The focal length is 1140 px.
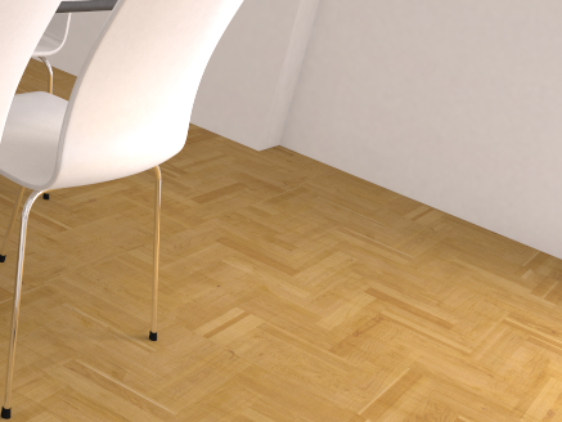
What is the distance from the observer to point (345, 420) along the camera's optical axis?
262 centimetres

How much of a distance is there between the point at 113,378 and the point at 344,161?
2158 mm

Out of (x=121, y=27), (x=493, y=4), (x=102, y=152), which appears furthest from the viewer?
(x=493, y=4)

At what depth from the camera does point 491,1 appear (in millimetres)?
4124

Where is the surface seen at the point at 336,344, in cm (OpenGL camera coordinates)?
(14, -34, -299)

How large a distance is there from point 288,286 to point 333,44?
1459 millimetres

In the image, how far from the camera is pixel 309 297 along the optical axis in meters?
3.22

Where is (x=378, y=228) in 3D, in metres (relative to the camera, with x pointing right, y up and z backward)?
(0.34, -0.06, -3.96)

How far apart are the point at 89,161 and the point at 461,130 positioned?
233 centimetres

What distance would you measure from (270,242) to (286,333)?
62 cm

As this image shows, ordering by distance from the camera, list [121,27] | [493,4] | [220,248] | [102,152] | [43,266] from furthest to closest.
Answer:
[493,4]
[220,248]
[43,266]
[102,152]
[121,27]

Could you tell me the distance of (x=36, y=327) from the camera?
262 cm

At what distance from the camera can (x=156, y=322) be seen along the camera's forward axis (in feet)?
8.90

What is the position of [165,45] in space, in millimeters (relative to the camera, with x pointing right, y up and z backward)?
(-225, 322, -2197)

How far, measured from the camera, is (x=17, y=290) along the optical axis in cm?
220

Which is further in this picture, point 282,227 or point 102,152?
point 282,227

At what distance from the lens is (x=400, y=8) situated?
14.0ft

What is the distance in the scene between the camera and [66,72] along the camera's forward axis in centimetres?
477

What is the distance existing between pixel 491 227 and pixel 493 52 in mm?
648

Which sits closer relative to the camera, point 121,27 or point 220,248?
point 121,27

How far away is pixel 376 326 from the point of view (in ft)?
10.4

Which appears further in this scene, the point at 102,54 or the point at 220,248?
the point at 220,248

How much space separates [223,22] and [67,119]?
1.49 feet
